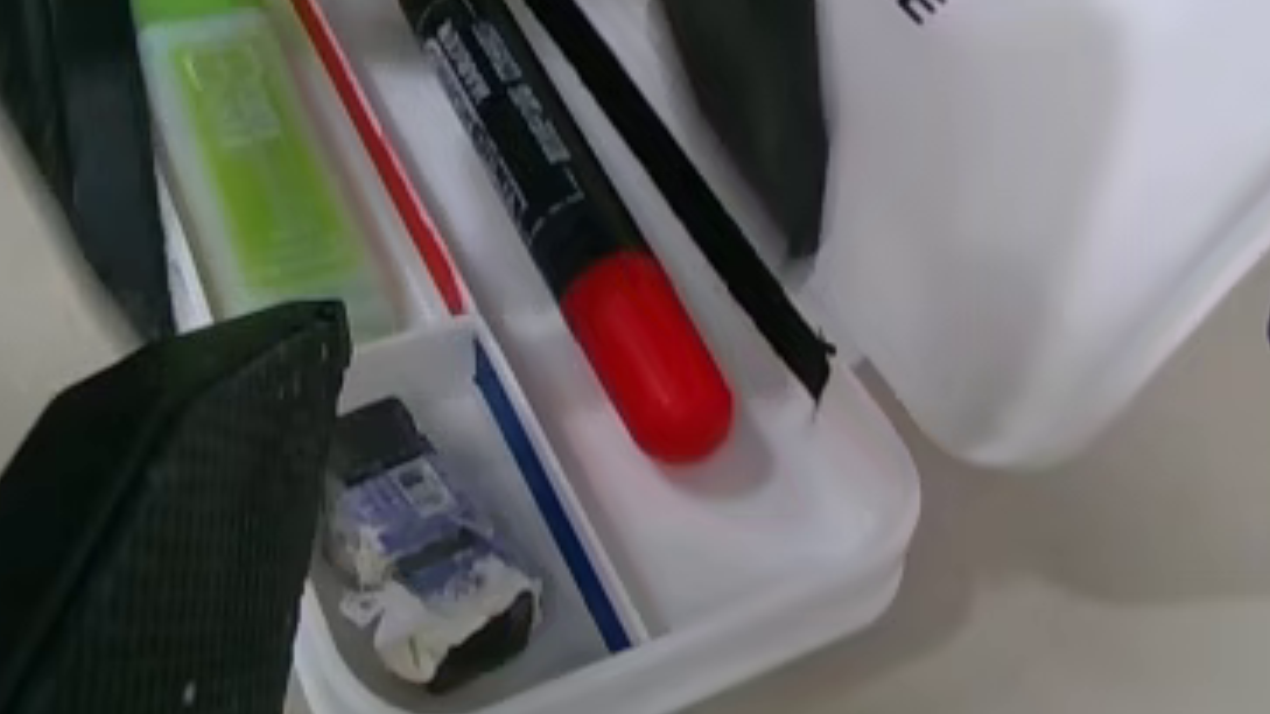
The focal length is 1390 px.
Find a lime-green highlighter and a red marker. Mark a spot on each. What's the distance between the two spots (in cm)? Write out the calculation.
Lime-green highlighter: pixel (274, 229), depth ≈ 20.8 cm
Red marker: pixel (638, 337), depth ≈ 20.9 cm
Offset across the image ≈ 5.7 cm
Depth offset = 20.9 - 20.8 = 0.1 cm
Distance = √(offset across the image² + depth offset²) = √(5.7² + 0.1²) = 5.7 cm
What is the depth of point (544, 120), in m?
0.232
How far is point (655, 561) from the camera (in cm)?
20.5
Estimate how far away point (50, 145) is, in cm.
15.2
